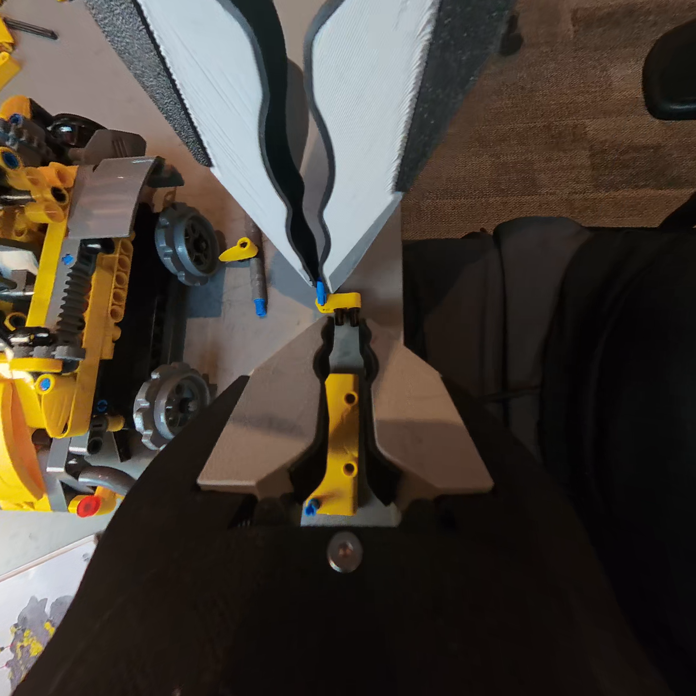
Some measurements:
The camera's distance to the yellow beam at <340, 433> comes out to 14 cm.
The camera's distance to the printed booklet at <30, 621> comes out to 14 cm.
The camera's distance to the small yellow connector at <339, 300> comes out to 15 cm.
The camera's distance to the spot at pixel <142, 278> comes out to 14 cm.
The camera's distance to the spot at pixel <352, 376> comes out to 14 cm.
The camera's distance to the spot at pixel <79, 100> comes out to 20 cm.
